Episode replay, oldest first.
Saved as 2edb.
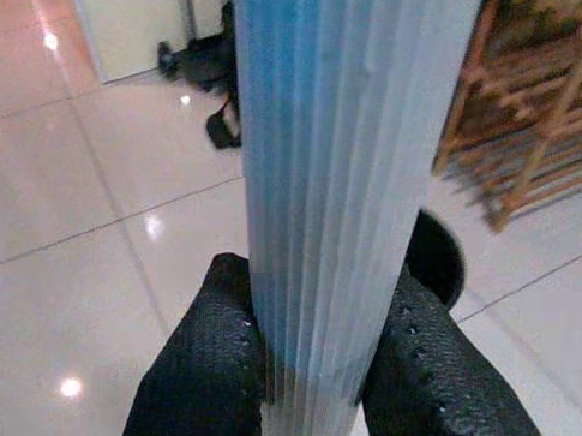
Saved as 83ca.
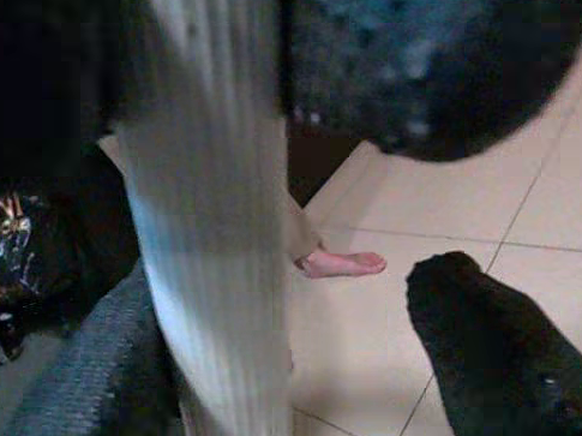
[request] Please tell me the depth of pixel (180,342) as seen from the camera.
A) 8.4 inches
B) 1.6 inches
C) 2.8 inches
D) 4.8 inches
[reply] C) 2.8 inches
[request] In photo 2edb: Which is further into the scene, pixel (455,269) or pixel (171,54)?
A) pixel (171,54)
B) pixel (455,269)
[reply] A) pixel (171,54)
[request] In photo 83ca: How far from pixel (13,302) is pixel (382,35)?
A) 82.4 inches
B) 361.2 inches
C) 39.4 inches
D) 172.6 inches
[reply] C) 39.4 inches
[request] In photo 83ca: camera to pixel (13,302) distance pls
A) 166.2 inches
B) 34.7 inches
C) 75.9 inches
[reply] B) 34.7 inches
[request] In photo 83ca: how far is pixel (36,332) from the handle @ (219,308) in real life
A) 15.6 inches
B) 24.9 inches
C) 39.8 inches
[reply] C) 39.8 inches
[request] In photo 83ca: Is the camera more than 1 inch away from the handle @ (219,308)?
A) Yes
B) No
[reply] A) Yes
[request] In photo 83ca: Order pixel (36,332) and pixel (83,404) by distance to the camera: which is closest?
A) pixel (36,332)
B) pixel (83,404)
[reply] B) pixel (83,404)
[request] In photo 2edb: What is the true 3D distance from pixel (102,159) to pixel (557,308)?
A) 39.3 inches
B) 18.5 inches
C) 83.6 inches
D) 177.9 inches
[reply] A) 39.3 inches
